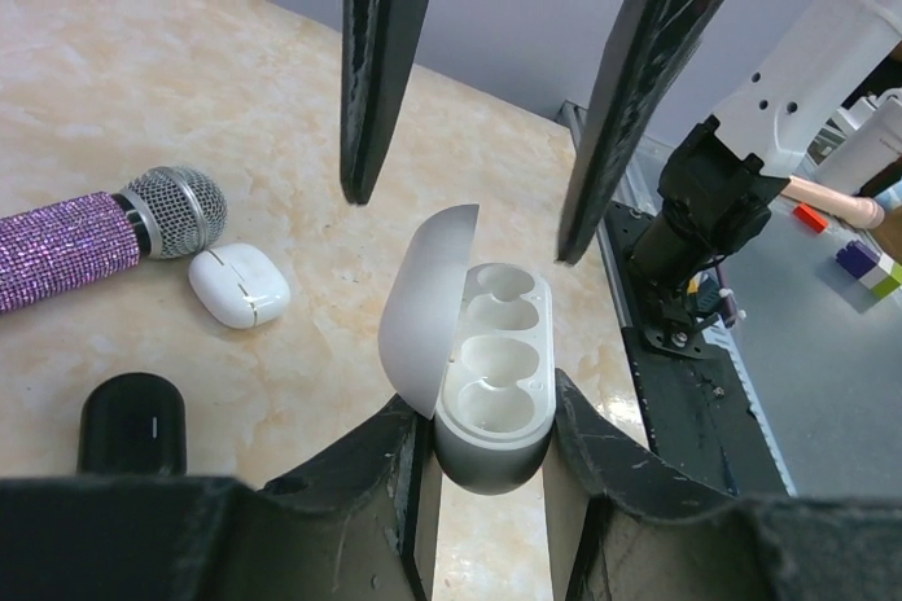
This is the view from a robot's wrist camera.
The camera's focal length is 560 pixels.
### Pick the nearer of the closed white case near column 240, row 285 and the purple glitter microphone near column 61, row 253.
the purple glitter microphone

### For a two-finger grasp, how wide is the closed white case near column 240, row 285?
4.4 cm

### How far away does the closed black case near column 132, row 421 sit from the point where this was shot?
23.8 cm

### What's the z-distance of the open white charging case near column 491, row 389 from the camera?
11.2 cm

